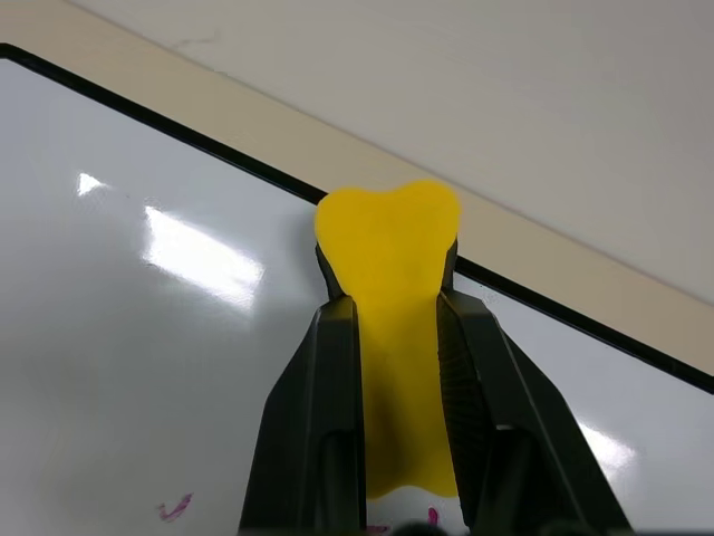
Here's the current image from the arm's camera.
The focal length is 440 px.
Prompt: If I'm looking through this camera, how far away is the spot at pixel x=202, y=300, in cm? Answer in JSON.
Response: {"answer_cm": 11.4}

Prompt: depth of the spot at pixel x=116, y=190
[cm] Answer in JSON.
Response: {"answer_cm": 11.8}

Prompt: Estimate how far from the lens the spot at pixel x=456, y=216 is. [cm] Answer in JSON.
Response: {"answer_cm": 10.9}

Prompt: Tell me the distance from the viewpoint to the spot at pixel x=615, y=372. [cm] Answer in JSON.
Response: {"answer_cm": 11.6}

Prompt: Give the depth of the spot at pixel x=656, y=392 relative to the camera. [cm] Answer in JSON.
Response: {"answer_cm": 11.6}

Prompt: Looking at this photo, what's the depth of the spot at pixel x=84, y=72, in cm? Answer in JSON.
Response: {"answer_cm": 12.6}

